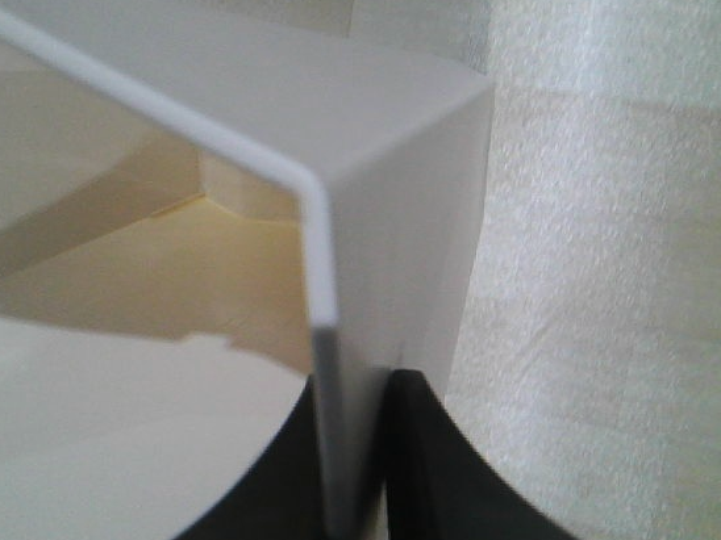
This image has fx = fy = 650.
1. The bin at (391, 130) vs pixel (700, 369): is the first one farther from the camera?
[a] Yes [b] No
[b] No
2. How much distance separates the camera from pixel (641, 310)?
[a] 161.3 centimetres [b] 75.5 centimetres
[b] 75.5 centimetres
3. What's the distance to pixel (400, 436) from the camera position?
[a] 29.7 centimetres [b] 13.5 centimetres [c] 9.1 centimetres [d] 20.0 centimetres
[c] 9.1 centimetres
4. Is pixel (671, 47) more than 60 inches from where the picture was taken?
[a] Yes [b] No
[b] No
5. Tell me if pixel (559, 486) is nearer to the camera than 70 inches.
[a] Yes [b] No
[a] Yes
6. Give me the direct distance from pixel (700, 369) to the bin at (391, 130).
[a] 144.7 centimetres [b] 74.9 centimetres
[b] 74.9 centimetres
